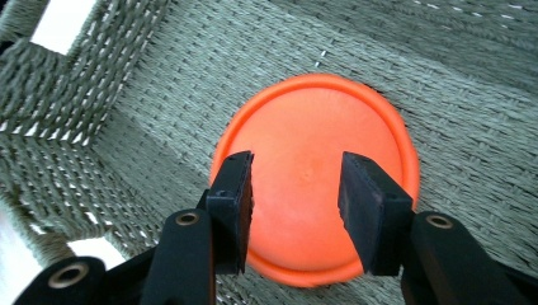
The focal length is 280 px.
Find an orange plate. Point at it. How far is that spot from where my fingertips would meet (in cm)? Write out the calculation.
Where the fingertips would meet: pixel (290, 168), depth ≈ 11.2 cm
Orange plate: pixel (319, 116), depth ≈ 20.3 cm
Forward = object depth - fingertip depth = 20.3 - 11.2 = 9.1 cm
Right of the fingertips ≈ 2.8 cm
Down from the fingertips ≈ -3.3 cm
Straight-line distance = √(forward² + right² + down²) = √(9.1² + 2.8² + (-3.3)²) = 10.1 cm
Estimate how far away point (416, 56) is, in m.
0.197
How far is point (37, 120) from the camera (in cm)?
25.3
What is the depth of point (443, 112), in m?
0.186
